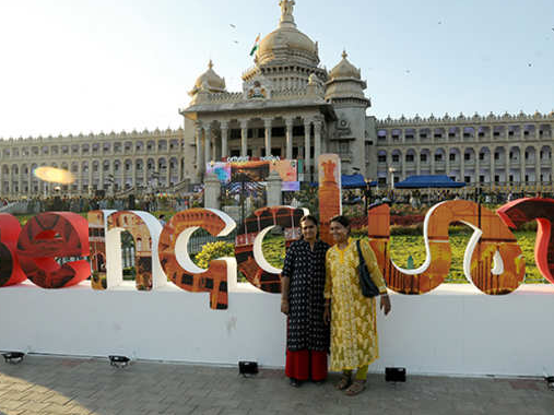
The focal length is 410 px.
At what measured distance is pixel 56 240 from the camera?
18.8ft

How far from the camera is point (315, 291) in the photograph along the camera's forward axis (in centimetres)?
448

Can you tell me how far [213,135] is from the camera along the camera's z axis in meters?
42.3

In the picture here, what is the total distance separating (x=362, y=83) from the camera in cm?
4504

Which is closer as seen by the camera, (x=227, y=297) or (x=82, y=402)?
(x=82, y=402)

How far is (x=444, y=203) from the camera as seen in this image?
4.75 meters

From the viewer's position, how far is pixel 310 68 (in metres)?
47.6

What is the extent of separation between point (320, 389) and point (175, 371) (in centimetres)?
183

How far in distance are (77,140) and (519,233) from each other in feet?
202

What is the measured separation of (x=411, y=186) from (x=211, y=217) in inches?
924

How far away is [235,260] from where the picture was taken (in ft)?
17.4

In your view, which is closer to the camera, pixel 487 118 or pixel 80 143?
pixel 487 118

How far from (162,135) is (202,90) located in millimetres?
20016

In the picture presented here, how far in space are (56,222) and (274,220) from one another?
2.99 m

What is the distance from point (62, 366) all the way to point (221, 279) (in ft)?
7.63

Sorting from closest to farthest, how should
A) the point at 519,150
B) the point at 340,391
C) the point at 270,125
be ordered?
the point at 340,391 → the point at 270,125 → the point at 519,150

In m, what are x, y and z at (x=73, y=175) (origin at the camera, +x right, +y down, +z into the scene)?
(-29.85, -4.71, 63.28)

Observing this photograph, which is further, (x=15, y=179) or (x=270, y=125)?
(x=15, y=179)

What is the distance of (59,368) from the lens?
209 inches

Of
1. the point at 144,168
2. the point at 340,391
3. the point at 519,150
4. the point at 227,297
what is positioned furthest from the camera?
the point at 144,168

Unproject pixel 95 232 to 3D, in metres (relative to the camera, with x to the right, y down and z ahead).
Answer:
(-2.43, 0.33, 5.73)

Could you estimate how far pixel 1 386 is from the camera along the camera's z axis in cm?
485

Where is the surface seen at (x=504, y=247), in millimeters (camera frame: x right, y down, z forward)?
(2612, 457, 4576)
